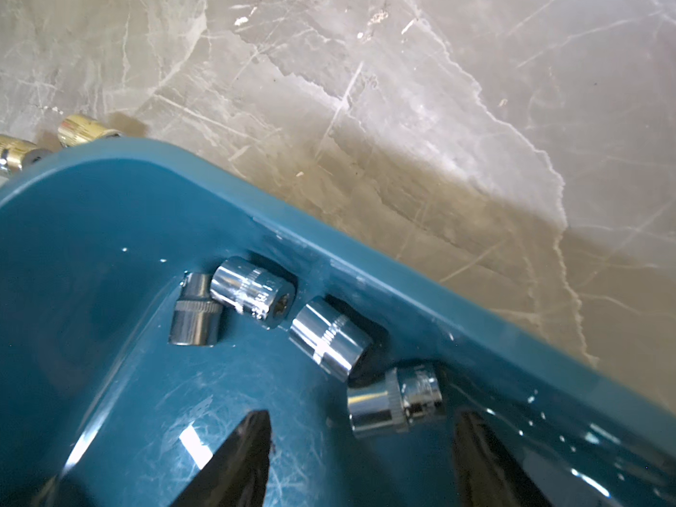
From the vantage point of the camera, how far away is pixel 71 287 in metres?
0.108

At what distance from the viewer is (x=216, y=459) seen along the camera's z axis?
0.255 feet

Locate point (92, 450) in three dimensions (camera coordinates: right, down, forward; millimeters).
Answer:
(-96, 72, 133)

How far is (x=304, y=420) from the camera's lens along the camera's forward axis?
0.392ft

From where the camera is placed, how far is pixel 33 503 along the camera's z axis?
0.129m

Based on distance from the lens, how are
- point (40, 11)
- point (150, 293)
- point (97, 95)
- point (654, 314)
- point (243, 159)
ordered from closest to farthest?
point (654, 314) < point (150, 293) < point (243, 159) < point (97, 95) < point (40, 11)

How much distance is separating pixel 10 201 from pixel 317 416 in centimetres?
10.6

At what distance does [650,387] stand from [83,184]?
17.6 cm

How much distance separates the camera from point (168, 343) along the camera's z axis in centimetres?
13.6

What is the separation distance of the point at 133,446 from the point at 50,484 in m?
0.035

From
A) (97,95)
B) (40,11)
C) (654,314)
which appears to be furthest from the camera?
(40,11)

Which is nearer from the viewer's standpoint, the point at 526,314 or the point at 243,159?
the point at 526,314

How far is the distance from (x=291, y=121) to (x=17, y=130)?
0.165m

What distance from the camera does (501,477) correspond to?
0.219 feet

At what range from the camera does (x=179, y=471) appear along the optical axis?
0.408 ft

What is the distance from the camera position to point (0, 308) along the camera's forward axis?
3.70 inches

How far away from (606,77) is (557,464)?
0.137 metres

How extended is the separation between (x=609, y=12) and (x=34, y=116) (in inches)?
11.67

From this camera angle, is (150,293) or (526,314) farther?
(150,293)

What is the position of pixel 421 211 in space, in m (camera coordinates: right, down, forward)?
(0.035, -0.016, 0.132)

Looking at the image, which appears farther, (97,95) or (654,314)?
(97,95)

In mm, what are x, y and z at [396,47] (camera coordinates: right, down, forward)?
(28, -92, 152)

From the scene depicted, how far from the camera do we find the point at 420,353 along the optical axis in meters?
0.113
